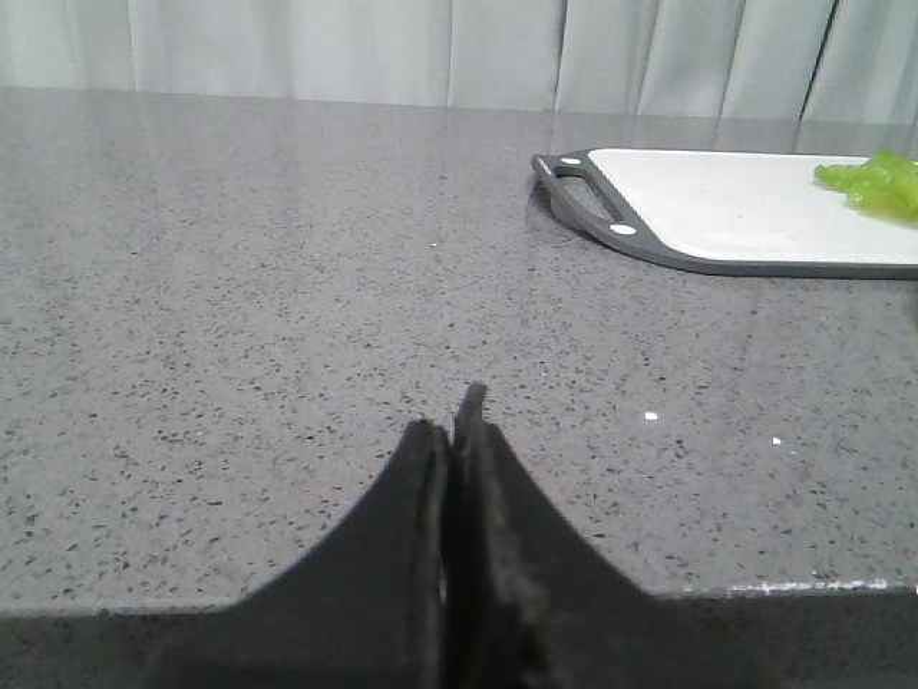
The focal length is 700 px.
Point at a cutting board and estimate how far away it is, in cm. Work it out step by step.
Location: (746, 208)
Edge pixels: (548, 207), (885, 218)
Span in pixels = √((885 - 548)² + (218 - 207)²) = 337 px
Physical span ≈ 22.3 cm
Distance from the camera = focal length · physical span / span in pixels = 700 · 22.3 / 337 = 46.3 cm
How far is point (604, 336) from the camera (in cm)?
31.3
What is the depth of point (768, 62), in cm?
76.1
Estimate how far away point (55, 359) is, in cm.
27.1
